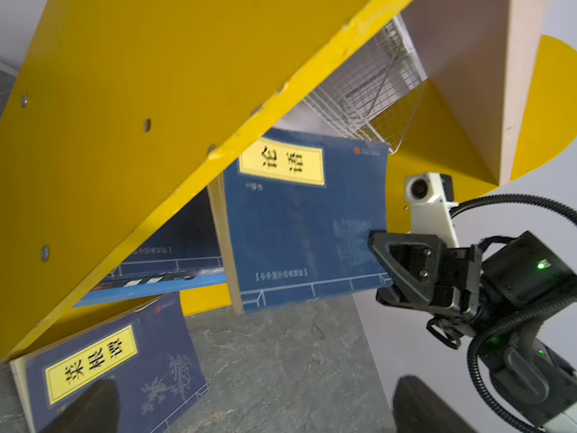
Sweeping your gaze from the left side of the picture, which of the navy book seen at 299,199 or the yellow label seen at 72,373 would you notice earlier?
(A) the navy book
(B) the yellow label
B
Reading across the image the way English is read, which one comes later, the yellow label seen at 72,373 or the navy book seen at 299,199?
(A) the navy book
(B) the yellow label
A
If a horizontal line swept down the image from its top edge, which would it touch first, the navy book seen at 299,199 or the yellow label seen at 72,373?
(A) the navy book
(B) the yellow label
A
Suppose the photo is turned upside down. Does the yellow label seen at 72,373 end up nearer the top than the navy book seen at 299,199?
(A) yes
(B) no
A
